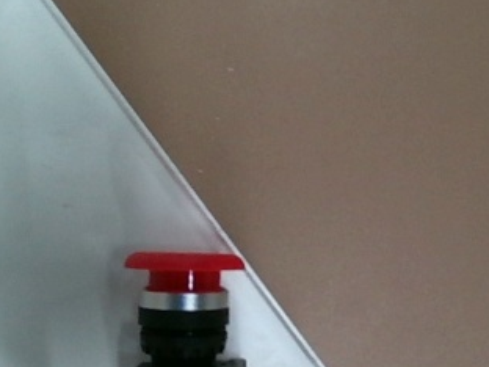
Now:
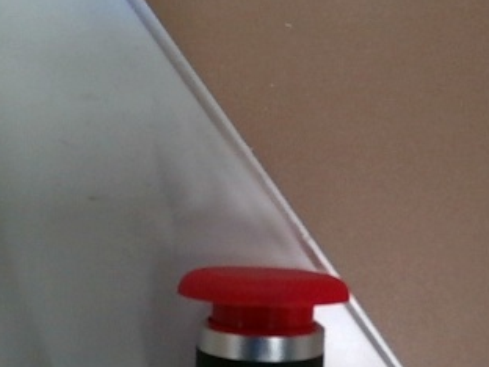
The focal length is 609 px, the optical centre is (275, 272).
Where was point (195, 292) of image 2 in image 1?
[137, 266]
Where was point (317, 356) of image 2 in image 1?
[223, 308]
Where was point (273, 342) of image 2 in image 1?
[191, 298]
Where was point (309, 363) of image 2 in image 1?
[217, 312]
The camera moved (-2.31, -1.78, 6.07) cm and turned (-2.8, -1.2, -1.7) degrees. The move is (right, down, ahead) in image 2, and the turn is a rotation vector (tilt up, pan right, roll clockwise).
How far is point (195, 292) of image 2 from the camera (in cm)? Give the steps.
Match in image 1: (137, 266)
Lens distortion: small
With the camera's turn undone = (137, 266) rotated by (2.8, 1.2, 1.7) degrees = (151, 232)
Disparity in y = 232 - 292 = -60 px
Pixels from centre = 232 - 272 = -40 px
Depth = (focal length * move down - pixels from centre * move ahead) / disparity = (609 * (-1.78) - (-40) * 6.07) / (-60) = (-1084.02 - (-242.8)) / (-60) = -841.22 / (-60) = 14.0 cm
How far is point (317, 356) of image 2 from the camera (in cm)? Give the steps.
Match in image 1: (223, 308)
Lens distortion: small
With the camera's turn undone = (223, 308) rotated by (2.8, 1.2, 1.7) degrees = (235, 277)
Disparity in x = 235 - 317 = -82 px
Pixels from centre = 235 - 275 = -40 px
Depth = (focal length * move right - pixels from centre * move ahead) / disparity = (609 * (-2.31) - (-40) * 6.07) / (-82) = (-1406.79 - (-242.8)) / (-82) = -1163.99 / (-82) = 14.2 cm
